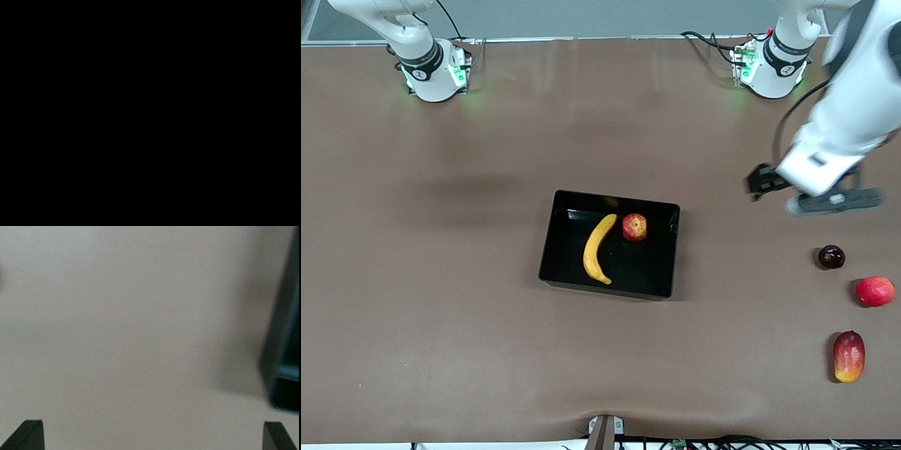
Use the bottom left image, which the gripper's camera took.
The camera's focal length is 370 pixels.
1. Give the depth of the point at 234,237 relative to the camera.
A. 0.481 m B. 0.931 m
A
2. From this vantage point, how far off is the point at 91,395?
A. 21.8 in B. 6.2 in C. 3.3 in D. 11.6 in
A
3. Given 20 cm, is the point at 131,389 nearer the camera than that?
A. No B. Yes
A
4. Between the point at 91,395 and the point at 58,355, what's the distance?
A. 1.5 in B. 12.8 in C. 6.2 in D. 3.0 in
D
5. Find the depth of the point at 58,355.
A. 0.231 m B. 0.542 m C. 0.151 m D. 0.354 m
B
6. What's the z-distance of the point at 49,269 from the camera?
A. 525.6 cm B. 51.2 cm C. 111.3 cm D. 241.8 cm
B
